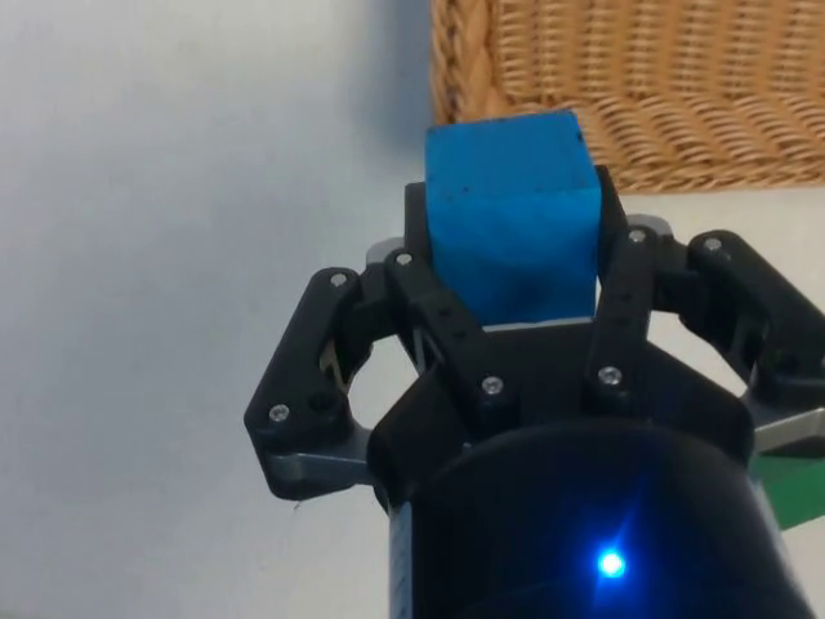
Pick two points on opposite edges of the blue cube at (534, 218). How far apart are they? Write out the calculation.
True size ≈ 4.1 cm
Endpoints: (428, 229), (600, 212)
Apparent size = √((600 - 428)² + (229 - 212)²) = 173 px
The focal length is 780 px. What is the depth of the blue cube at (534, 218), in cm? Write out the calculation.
Distance from the camera = focal length × true size / apparent size = 780 × 4.1 / 173 = 18.5 cm
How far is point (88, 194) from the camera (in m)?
0.413
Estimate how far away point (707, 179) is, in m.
0.370
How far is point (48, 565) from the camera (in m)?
0.557
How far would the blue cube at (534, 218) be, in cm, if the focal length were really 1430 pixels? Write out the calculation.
Distance from the camera = focal length × true size / apparent size = 1430 × 4.1 / 173 = 33.9 cm
